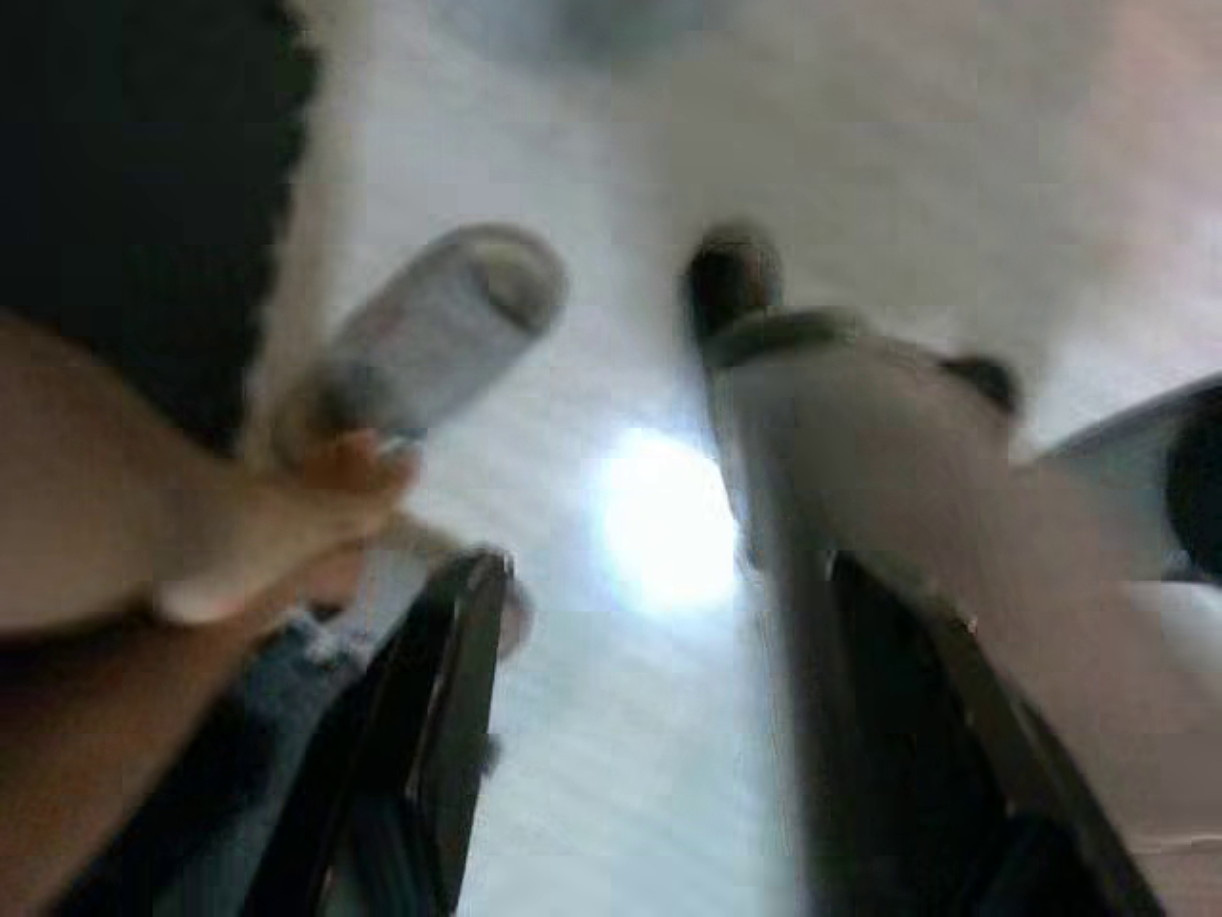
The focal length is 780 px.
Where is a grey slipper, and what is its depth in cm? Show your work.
Pixel: (430, 335)
Opposite edges: (331, 437), (538, 239)
Apparent size = sqrt((538 - 331)^2 + (437 - 239)^2) = 286 px
Actual size ≈ 23.3 cm
Distance = focal length * actual size / apparent size = 780 * 23.3 / 286 = 63.5 cm
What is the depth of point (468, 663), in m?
0.089
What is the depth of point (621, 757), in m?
0.704
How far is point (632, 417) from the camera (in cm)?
61.4
